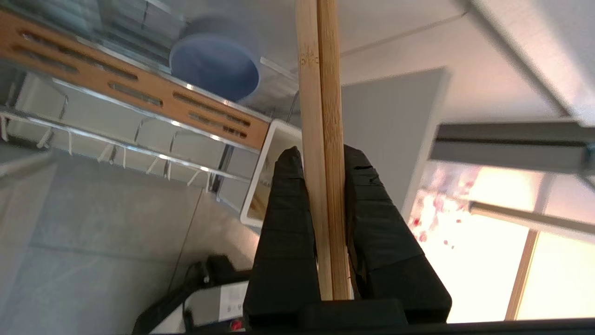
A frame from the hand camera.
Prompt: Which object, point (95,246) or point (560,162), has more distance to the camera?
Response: point (95,246)

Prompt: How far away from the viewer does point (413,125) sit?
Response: 34.7 cm

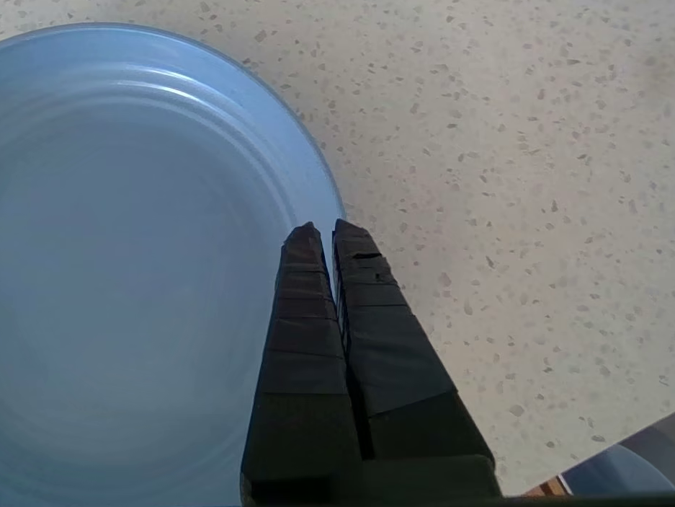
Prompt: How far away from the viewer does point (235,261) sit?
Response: 18.1 cm

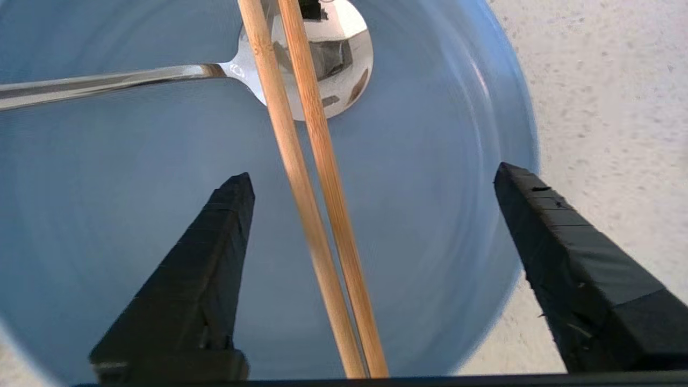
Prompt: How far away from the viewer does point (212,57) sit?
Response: 13.2 cm

